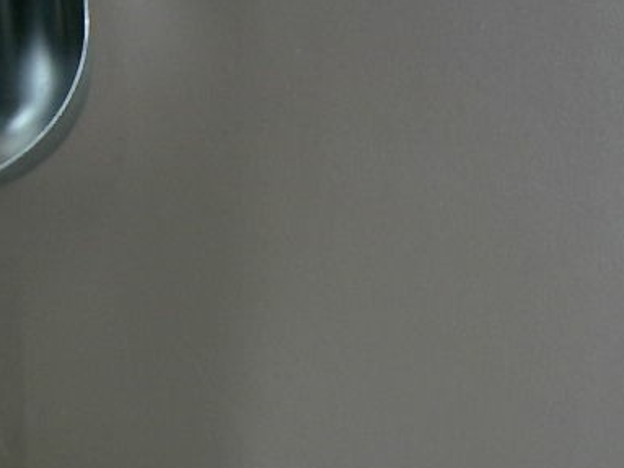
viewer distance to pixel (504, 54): 264 millimetres
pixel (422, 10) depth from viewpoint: 264 millimetres
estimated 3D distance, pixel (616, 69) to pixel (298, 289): 141 millimetres
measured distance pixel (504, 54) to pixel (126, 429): 197 millimetres
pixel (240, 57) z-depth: 271 millimetres
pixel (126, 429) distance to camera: 294 millimetres
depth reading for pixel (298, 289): 282 millimetres
